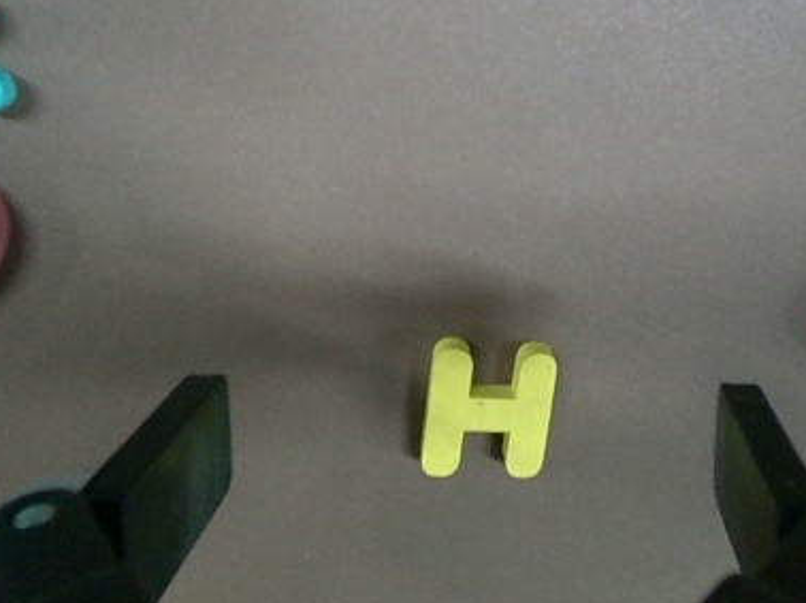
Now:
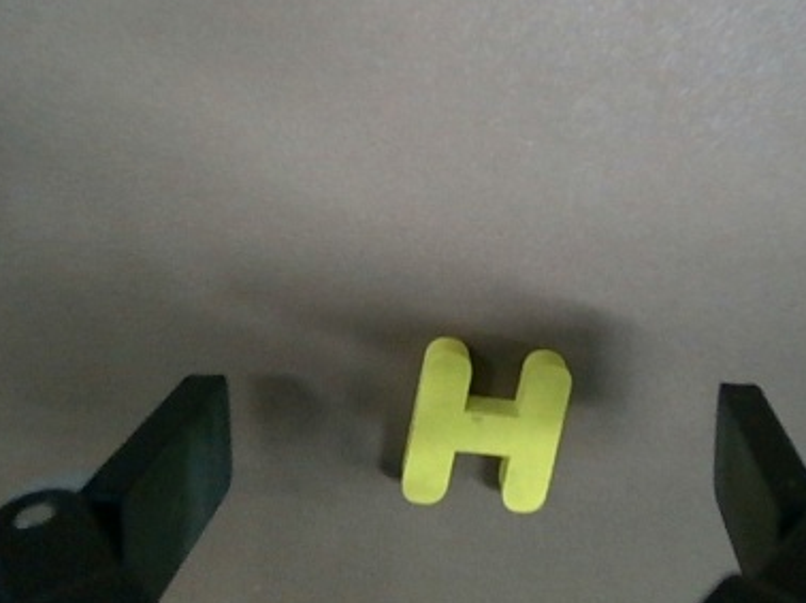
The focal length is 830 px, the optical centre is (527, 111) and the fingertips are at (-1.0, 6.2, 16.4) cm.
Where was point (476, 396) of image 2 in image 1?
[477, 384]
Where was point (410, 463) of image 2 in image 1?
[426, 444]
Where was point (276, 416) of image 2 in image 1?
[308, 405]
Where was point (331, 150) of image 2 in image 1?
[341, 187]
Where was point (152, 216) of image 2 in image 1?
[196, 252]
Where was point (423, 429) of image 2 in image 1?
[435, 415]
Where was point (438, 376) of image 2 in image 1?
[445, 370]
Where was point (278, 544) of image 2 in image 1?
[317, 518]
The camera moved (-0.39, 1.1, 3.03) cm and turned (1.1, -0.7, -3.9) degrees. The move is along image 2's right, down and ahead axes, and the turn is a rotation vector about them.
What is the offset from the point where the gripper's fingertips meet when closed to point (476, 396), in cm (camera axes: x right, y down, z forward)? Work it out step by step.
In image 1: (477, 384)
Lens distortion: small
Corrected for the turn = (477, 384) rotated by (-1.1, 0.7, 3.9) degrees = (468, 398)
Parallax in x = 468 - 476 = -8 px, too small to triangulate
Depth by eye ~ 16.1 cm
Right of the camera = (x - centre x) * depth / focal length = (476 - 527) * 16.1 / 830 = -1.0 cm
Down from the camera = (y - centre y) * depth / focal length = (396 - 111) * 16.1 / 830 = 5.5 cm
From the fingertips = (right, down, depth) - fingertips = (-1.0, 5.5, 16.1) - (-1.0, 6.2, 16.4) = (0.0, -0.7, -0.3) cm
Between the fingers? yes
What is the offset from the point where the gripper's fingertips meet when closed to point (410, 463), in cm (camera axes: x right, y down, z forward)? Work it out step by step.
In image 1: (426, 444)
Lens distortion: small
Corrected for the turn = (426, 444) rotated by (-1.1, 0.7, 3.9) degrees = (412, 455)
Parallax in y = 455 - 463 = -8 px, too small to triangulate
Depth by eye ~ 15.4 cm
Right of the camera = (x - centre x) * depth / focal length = (410 - 527) * 15.4 / 830 = -2.2 cm
Down from the camera = (y - centre y) * depth / focal length = (463 - 111) * 15.4 / 830 = 6.5 cm
From the fingertips = (right, down, depth) - fingertips = (-2.2, 6.5, 15.4) - (-1.0, 6.2, 16.4) = (-1.2, 0.3, -1.0) cm
Between the fingers? yes
